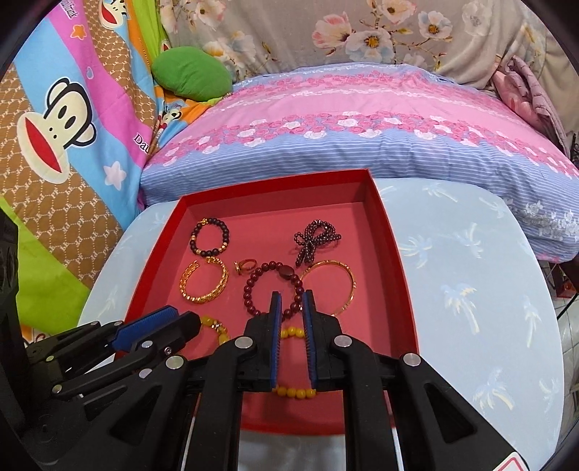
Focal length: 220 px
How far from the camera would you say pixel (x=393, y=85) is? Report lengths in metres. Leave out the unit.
0.543

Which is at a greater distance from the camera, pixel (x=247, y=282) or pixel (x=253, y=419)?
pixel (x=247, y=282)

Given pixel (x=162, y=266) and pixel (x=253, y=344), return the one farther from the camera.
pixel (x=162, y=266)

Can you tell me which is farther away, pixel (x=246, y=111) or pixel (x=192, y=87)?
pixel (x=192, y=87)

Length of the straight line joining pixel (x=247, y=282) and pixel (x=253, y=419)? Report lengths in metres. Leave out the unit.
0.131

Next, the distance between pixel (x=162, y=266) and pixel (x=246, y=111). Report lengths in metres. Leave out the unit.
0.467

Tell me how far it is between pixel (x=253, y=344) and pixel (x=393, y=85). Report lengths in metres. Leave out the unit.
0.806

